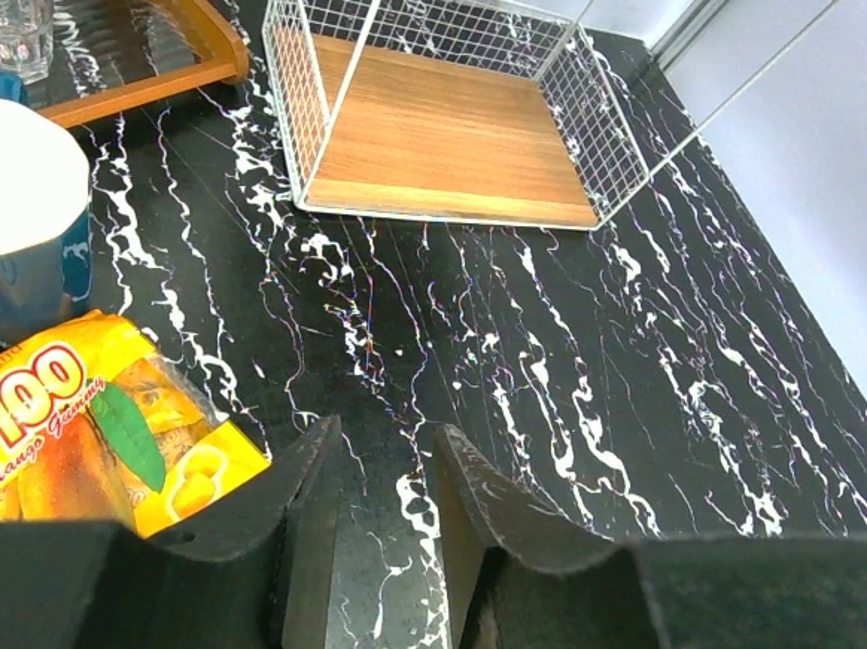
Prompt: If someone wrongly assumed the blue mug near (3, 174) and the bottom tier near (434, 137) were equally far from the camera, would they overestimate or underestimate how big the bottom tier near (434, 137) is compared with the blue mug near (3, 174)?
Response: Underestimate

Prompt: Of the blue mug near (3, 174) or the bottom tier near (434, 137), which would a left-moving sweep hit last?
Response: The blue mug

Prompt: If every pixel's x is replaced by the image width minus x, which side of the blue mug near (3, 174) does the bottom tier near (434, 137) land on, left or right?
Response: Left

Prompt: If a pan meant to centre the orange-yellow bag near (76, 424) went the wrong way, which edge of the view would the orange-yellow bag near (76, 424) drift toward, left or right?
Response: Left

